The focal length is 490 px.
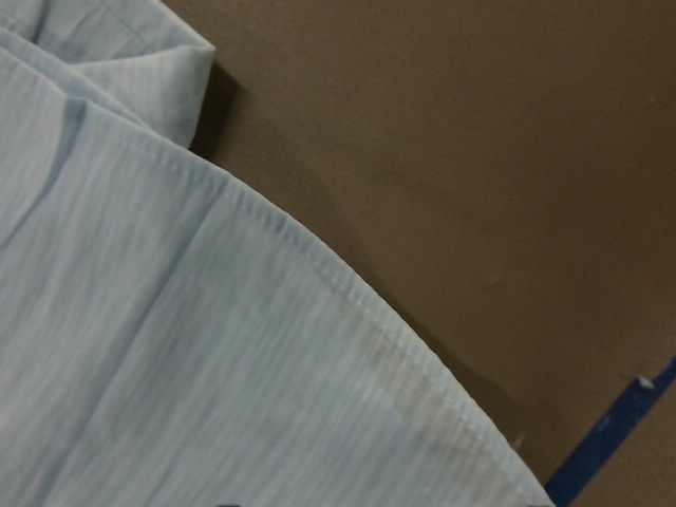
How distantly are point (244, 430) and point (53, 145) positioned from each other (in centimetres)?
11.6

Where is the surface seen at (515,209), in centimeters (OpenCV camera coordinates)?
(5.8, -1.4, 16.1)

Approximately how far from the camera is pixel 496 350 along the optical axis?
0.160 m

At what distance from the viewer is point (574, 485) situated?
157 millimetres

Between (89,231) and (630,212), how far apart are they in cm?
17.9

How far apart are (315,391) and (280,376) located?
0.012m

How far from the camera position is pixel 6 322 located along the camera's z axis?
0.169 m

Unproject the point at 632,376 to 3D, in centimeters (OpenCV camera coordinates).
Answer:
(9.4, 4.0, 15.6)

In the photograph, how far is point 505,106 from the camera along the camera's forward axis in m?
0.162

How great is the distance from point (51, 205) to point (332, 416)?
0.391 ft

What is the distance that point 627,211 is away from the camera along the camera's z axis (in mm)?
157

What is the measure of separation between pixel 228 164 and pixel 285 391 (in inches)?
3.13

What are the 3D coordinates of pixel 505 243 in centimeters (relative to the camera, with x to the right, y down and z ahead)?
(5.5, -0.3, 16.1)

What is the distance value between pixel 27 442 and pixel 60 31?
5.61 inches

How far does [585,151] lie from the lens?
0.159m

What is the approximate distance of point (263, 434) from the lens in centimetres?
16.1

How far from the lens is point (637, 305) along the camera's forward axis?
157 millimetres

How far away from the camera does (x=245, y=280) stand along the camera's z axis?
162 millimetres
